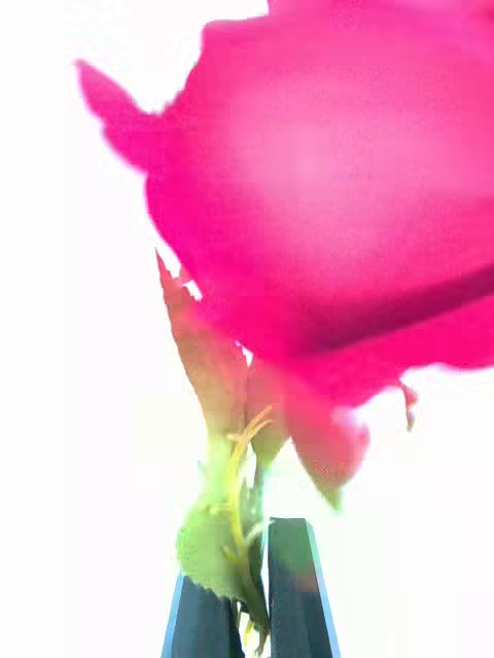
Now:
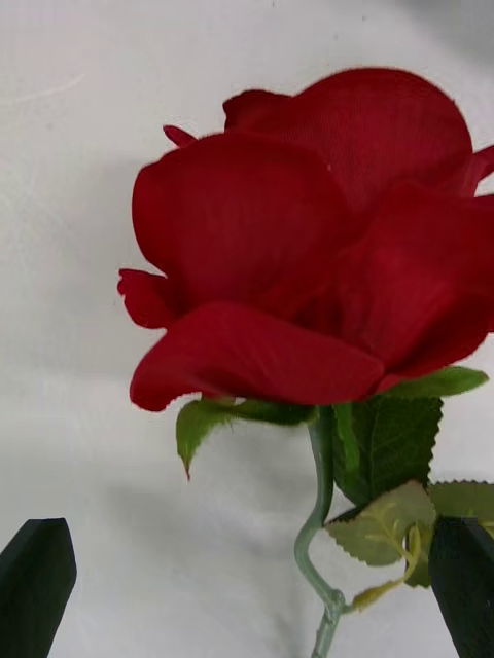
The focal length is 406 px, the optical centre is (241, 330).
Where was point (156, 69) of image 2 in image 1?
out of view
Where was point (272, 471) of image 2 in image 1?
out of view
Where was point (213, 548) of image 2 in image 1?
out of view
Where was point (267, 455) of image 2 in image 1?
out of view
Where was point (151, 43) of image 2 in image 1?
out of view
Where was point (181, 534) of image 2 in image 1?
out of view
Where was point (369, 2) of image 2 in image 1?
out of view
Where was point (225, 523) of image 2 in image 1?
out of view
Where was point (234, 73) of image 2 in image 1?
out of view
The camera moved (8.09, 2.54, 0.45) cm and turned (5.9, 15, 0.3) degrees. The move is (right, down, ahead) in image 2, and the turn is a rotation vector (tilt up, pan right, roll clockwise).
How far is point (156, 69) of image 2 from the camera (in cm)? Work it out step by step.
Match in image 1: out of view, so can't triangulate
Depth by eye ≈ 10.7 cm
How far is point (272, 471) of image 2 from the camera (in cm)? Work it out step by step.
Match in image 1: out of view, so can't triangulate
Depth by eye ≈ 14.6 cm
